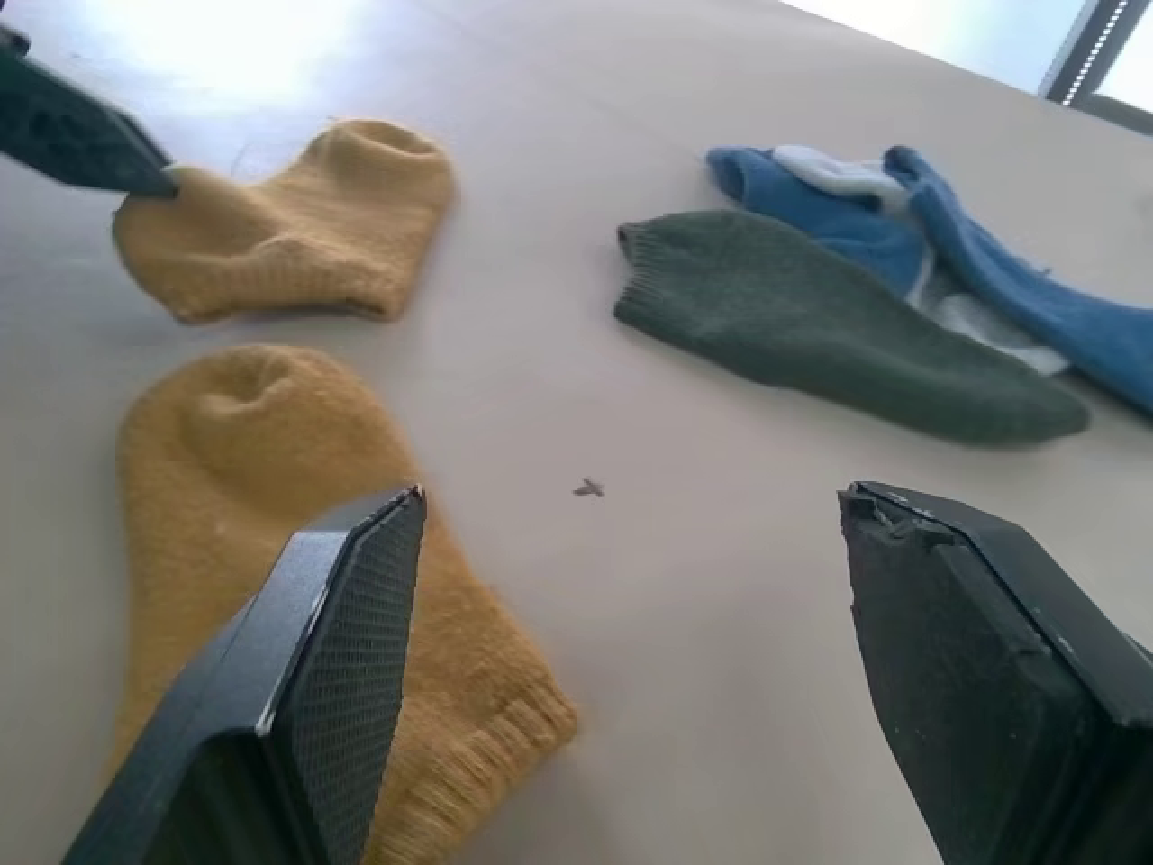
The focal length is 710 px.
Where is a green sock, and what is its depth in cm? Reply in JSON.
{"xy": [730, 287], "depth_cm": 27.6}
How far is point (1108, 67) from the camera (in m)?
0.692
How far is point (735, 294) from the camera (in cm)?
27.3
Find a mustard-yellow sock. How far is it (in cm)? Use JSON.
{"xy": [334, 233], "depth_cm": 27.4}
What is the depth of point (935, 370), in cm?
24.8
